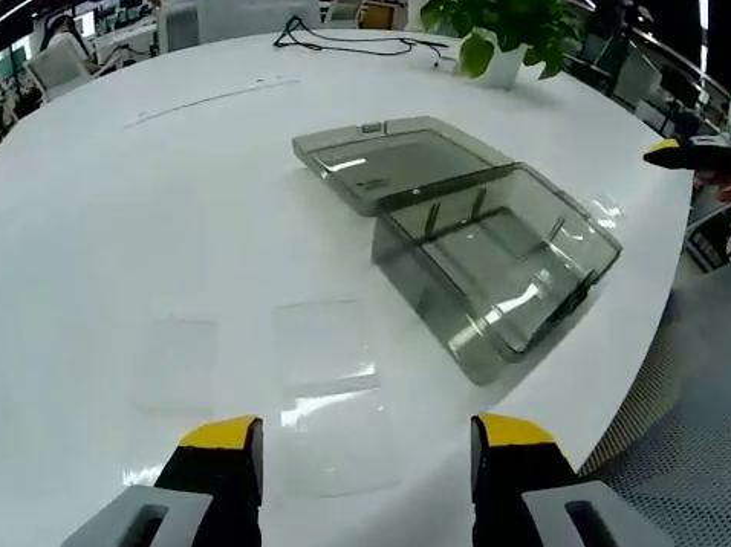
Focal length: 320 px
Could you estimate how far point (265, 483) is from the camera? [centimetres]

12.0 cm

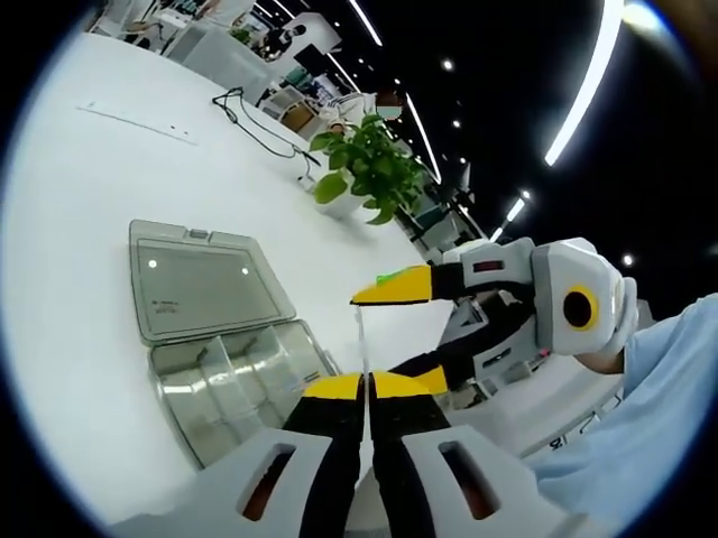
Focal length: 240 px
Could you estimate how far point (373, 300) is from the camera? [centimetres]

13.2 cm

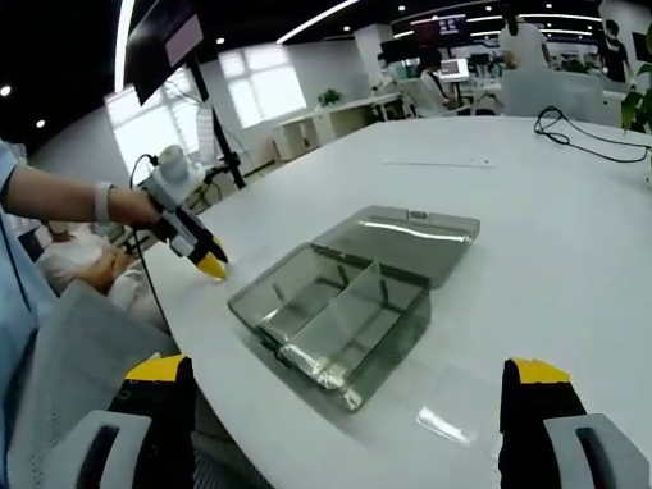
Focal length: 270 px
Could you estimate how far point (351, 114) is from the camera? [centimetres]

376.1 cm

